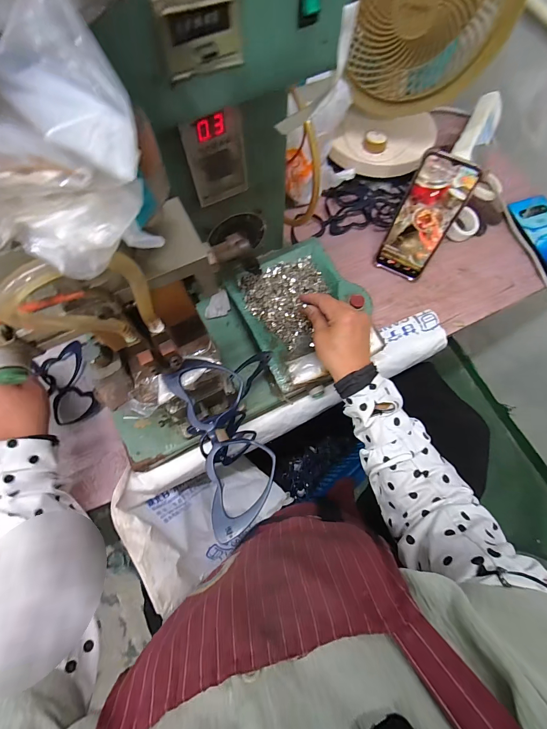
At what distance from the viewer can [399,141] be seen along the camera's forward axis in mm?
540

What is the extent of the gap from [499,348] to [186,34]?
49.36 inches

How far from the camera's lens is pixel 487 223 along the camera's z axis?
1.809ft

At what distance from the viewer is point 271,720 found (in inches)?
7.29

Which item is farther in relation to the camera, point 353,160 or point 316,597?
point 353,160

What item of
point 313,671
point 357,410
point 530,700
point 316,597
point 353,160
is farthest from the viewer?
point 353,160

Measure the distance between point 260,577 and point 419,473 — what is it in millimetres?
192

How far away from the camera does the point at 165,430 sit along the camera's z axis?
40.8 cm

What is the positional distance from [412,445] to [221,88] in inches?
13.73

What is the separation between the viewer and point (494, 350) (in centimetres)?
112.1

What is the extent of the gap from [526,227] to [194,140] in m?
0.559

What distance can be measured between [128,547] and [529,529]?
4.469 ft

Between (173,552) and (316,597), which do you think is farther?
(173,552)

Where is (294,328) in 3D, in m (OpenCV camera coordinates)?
(0.029, -0.049, 0.434)

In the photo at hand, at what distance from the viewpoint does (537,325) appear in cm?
95.2

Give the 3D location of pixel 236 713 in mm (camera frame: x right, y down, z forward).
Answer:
(-23, 216, 198)

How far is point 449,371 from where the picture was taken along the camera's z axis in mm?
1310

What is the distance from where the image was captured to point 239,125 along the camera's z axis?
0.270 m

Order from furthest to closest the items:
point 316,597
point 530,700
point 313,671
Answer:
1. point 316,597
2. point 313,671
3. point 530,700

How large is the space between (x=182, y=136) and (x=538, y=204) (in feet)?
1.974

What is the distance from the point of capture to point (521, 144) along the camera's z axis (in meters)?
0.750

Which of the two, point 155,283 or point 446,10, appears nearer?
point 155,283

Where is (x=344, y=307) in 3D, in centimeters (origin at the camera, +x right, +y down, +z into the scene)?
(8.2, -6.6, 36.9)
